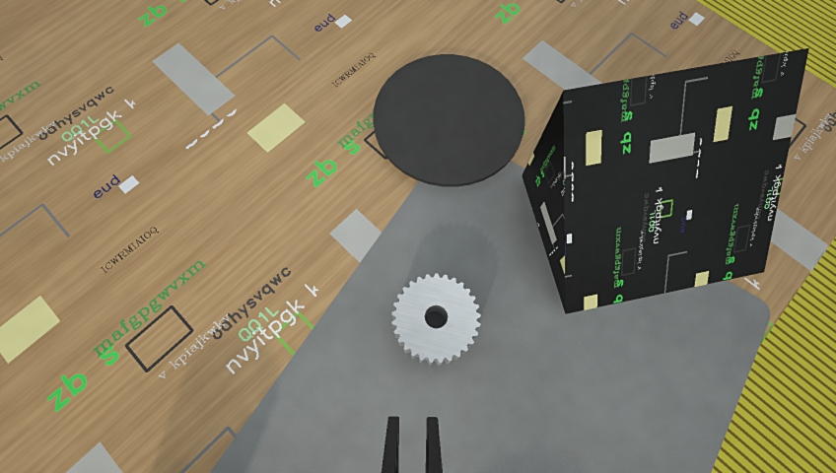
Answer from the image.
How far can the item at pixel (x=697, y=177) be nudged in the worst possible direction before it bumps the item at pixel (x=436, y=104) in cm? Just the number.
1.3
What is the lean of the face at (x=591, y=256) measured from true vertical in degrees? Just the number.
46
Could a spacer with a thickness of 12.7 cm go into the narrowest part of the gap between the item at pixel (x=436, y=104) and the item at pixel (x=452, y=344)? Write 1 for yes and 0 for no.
0
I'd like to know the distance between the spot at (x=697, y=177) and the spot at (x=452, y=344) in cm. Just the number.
16.1
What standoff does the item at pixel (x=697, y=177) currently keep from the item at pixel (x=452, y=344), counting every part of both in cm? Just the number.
5.3
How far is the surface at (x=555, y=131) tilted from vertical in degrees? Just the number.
0
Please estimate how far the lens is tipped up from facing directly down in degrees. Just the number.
19
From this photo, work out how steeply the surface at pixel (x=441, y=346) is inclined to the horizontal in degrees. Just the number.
0
